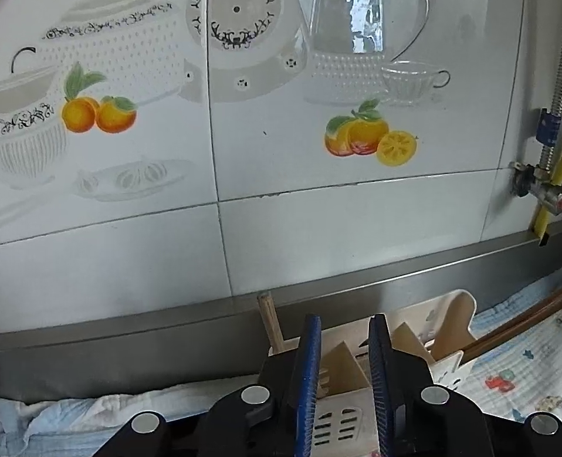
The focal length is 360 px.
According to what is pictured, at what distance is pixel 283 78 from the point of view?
0.28m

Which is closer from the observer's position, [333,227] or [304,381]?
[304,381]

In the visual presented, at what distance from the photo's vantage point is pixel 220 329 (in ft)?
1.17

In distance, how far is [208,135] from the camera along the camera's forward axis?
0.29 m

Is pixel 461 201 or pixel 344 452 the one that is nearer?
pixel 344 452

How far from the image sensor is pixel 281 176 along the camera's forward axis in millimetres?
323

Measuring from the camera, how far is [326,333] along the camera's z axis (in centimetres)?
28.8

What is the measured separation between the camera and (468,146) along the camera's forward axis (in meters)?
0.36

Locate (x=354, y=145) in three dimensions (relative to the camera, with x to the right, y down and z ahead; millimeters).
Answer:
(66, -78, 325)

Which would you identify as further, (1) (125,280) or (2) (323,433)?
(1) (125,280)

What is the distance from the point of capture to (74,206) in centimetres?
28.4

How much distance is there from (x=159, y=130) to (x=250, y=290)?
0.19 metres

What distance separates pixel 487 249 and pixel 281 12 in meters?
0.38

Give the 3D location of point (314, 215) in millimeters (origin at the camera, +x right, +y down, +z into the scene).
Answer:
(33, -13, 351)

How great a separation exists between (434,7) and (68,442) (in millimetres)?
602

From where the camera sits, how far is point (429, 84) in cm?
30.9

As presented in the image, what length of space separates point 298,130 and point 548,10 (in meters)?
0.34
